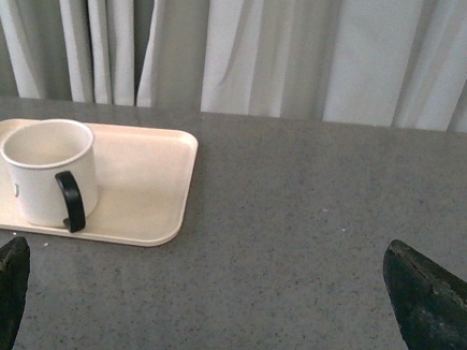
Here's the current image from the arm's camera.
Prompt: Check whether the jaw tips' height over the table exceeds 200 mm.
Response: Yes

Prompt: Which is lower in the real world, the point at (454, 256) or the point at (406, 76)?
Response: point at (454, 256)

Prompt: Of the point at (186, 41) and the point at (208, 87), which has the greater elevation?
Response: point at (186, 41)

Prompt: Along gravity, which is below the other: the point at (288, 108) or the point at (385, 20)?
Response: point at (288, 108)

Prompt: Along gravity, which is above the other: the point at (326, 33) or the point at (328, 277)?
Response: point at (326, 33)

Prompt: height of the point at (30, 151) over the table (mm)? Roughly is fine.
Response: 59

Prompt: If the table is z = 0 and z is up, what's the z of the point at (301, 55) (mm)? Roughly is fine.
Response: 104

